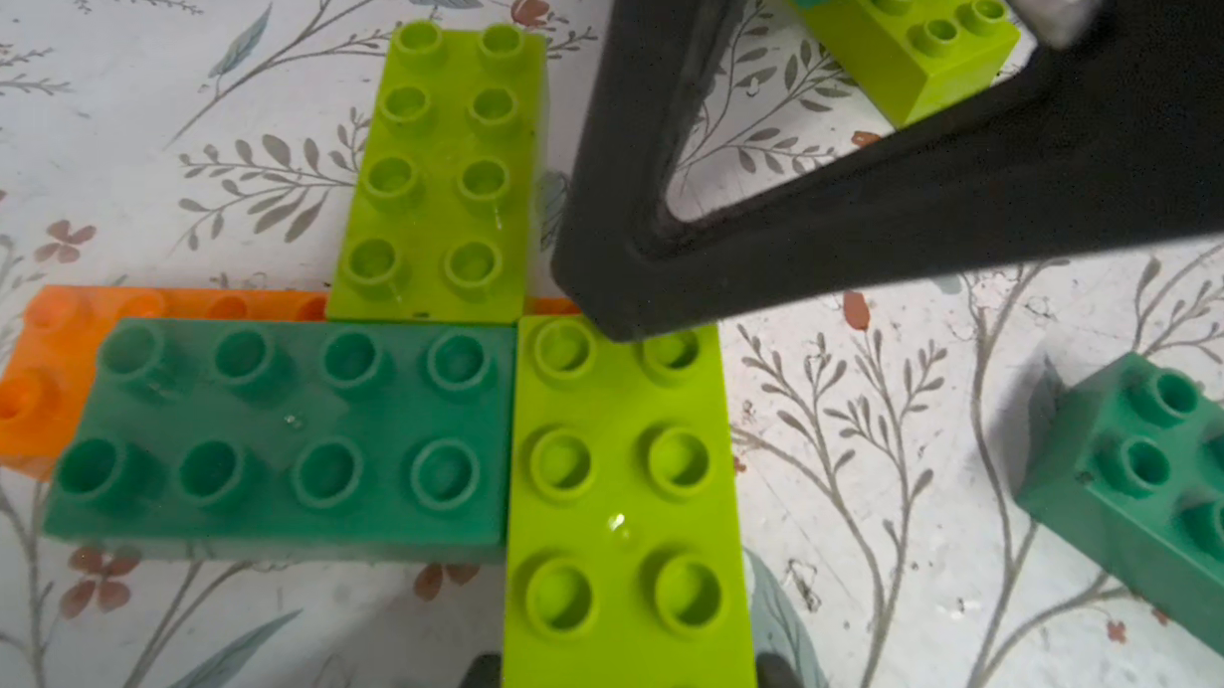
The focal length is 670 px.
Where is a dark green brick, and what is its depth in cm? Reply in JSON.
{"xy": [288, 432], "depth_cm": 9.6}
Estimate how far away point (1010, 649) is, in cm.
12.1
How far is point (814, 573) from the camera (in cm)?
12.5
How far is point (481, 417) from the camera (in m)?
0.097
